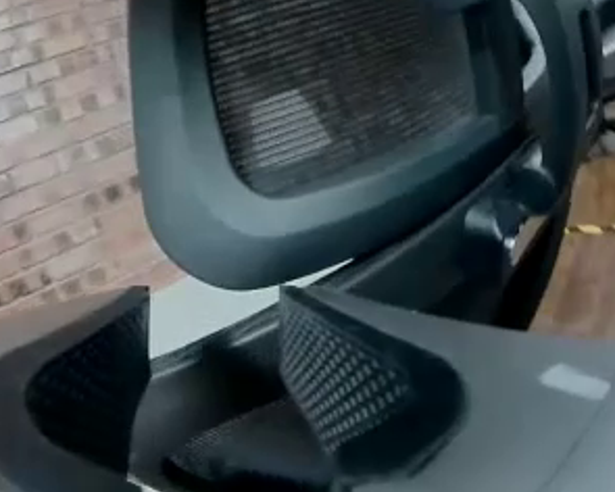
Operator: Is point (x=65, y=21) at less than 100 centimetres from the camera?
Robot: yes
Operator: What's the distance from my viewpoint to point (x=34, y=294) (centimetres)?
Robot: about 60 centimetres
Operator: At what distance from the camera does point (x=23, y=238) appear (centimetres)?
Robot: about 56 centimetres
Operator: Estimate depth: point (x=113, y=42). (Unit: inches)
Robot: about 23 inches
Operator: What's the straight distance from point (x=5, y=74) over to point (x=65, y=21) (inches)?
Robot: about 8 inches
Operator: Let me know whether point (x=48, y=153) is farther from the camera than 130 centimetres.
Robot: no
